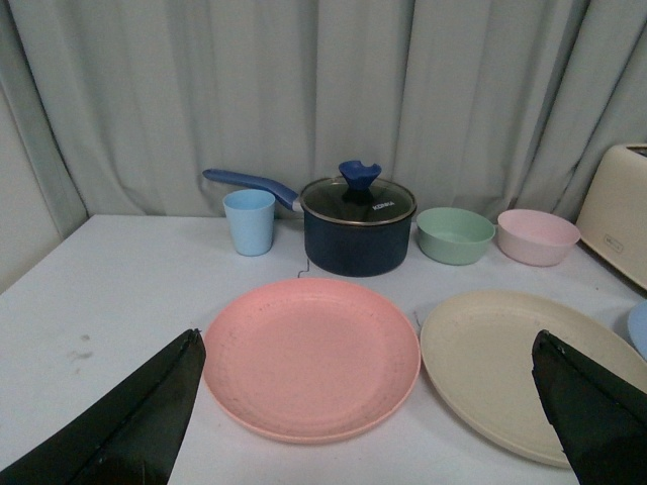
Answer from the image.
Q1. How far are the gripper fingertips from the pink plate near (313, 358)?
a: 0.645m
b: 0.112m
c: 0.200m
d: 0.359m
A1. d

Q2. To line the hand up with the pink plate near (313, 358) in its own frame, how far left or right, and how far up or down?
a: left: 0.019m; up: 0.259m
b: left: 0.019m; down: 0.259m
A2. b

